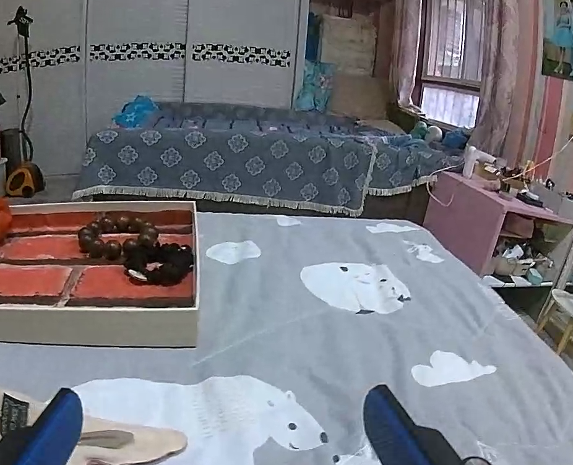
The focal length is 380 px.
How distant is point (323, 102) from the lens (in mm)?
3564

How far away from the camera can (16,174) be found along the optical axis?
8.458 feet

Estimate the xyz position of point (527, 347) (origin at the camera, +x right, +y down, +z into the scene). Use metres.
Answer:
(0.233, 0.096, 0.297)

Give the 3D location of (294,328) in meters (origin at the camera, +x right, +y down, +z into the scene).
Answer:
(0.008, 0.076, 0.298)

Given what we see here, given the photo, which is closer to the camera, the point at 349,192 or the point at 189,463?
the point at 189,463

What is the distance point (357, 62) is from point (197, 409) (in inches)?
156.35

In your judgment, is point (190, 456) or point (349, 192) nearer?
point (190, 456)

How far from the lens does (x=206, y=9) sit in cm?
300.5

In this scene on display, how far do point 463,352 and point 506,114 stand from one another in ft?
7.785

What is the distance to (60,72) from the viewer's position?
9.278 feet

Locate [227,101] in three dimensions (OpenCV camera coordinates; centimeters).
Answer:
(-51.0, -123.5, 338.8)

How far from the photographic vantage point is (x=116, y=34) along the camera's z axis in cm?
286.9

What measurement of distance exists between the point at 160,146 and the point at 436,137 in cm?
222.6

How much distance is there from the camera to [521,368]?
0.890ft

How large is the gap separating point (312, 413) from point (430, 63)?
3.746 meters

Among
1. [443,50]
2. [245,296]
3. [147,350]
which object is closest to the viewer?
[147,350]

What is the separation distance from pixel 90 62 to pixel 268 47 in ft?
5.366

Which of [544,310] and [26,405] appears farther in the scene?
[544,310]

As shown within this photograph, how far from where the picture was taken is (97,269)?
34.8 centimetres

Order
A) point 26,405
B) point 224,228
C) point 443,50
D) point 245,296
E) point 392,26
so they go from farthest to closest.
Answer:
point 392,26, point 443,50, point 224,228, point 245,296, point 26,405

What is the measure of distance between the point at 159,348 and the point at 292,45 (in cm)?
359.7

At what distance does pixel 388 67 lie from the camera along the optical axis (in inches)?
138.94

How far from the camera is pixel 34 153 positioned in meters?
2.977
